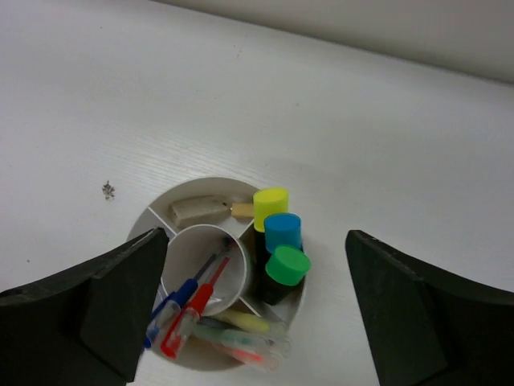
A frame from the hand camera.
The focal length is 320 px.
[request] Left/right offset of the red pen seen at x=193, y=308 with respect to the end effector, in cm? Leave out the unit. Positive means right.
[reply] -3.9
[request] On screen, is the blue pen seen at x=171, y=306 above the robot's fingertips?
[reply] no
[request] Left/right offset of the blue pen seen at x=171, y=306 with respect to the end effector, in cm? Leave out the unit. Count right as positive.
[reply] -5.4
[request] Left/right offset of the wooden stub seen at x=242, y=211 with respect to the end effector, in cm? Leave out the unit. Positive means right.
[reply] -1.2
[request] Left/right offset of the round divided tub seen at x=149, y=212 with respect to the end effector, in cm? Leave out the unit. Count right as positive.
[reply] -8.7
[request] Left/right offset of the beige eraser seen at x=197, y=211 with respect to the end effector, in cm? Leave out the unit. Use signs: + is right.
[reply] -5.1
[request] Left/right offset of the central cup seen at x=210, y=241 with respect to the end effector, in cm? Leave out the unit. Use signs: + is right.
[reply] -3.4
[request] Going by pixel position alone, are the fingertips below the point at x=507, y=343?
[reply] no
